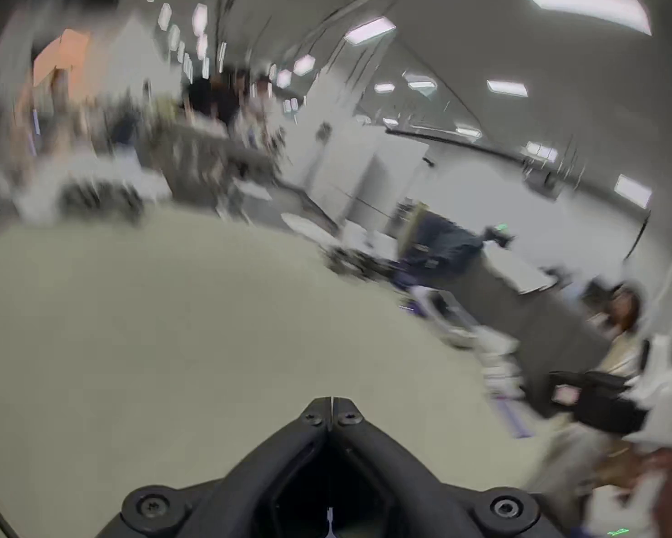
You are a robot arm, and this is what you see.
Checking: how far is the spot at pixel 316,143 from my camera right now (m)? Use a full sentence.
The distance from the camera to the spot at pixel 316,143 is 5.77 m.
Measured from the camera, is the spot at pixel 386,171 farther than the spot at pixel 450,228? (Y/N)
Y
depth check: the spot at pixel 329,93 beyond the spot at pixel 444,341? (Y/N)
Y
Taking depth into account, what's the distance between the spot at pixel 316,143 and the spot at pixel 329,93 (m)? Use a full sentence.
The spot at pixel 329,93 lies at a distance from the spot at pixel 316,143 of about 1.31 m.
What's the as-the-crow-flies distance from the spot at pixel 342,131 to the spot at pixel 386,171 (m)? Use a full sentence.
The real-world distance between the spot at pixel 342,131 and the spot at pixel 386,171 is approximately 2.67 m.
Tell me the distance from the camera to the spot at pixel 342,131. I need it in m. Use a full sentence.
Looking through the camera, the spot at pixel 342,131 is about 5.80 m away.
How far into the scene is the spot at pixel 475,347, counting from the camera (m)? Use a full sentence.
From the lens, the spot at pixel 475,347 is about 0.77 m away.
